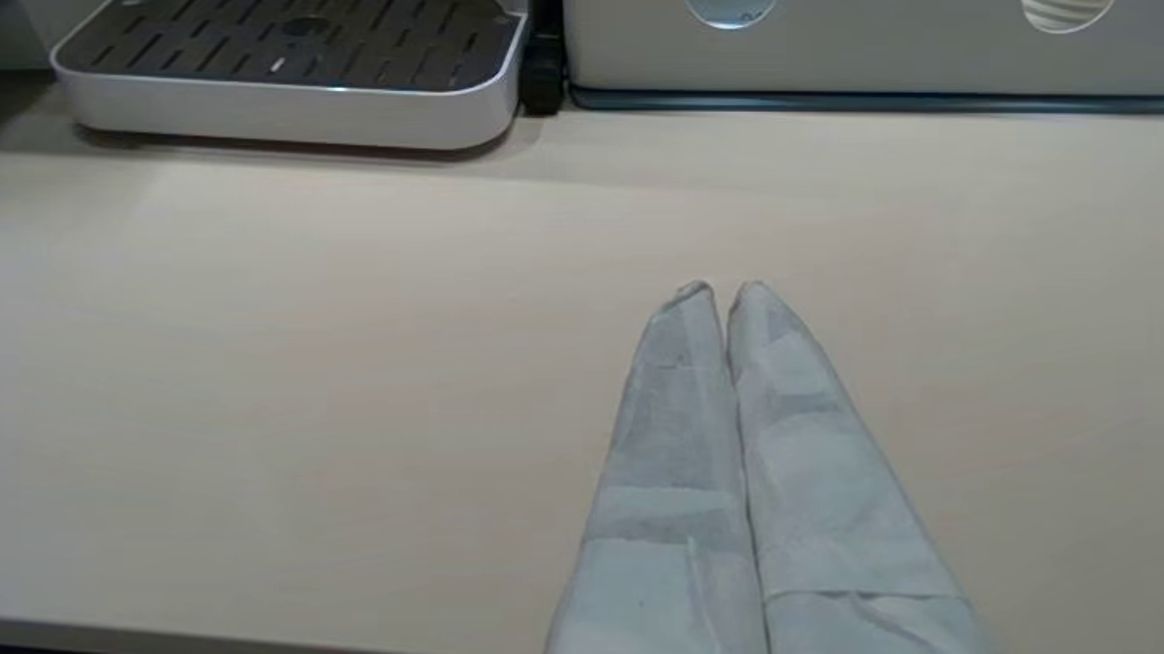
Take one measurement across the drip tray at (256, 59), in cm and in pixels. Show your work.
Physical size: about 19.3 cm
Edges: (58, 49), (515, 72)
Size in the image = sqrt((515 - 58)^2 + (72 - 49)^2) = 458 px
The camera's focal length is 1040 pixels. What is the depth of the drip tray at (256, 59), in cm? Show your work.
Distance from the camera = focal length * physical size / size in the image = 1040 * 19.3 / 458 = 43.8 cm
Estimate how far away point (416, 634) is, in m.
0.27
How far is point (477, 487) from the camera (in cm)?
30.3
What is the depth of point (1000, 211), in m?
0.41
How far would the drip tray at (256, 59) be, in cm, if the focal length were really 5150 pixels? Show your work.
Distance from the camera = focal length * physical size / size in the image = 5150 * 19.3 / 458 = 217.0 cm
